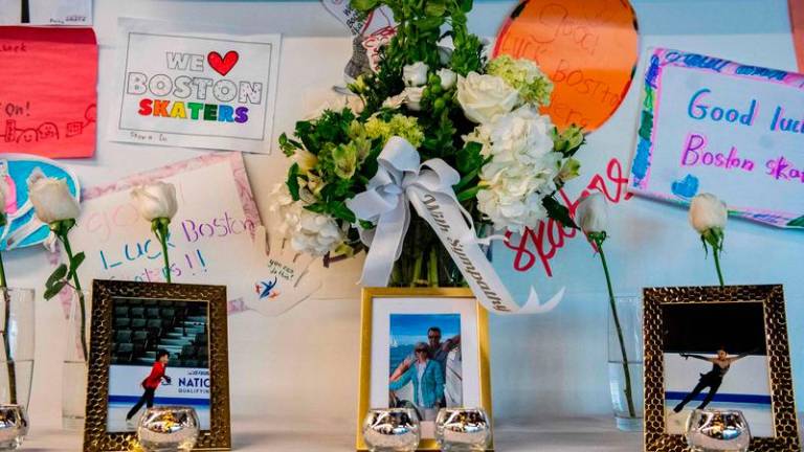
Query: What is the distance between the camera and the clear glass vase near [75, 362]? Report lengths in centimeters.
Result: 214.5 cm
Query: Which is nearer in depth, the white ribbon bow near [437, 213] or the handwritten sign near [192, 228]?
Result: the white ribbon bow
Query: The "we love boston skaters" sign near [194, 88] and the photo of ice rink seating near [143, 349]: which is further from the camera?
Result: the "we love boston skaters" sign
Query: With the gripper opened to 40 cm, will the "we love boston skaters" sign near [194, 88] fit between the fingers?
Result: yes
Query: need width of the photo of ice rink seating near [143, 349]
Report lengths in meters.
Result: 0.146 m
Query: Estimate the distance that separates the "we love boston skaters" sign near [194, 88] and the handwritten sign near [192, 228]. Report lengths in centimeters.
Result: 24.5 cm
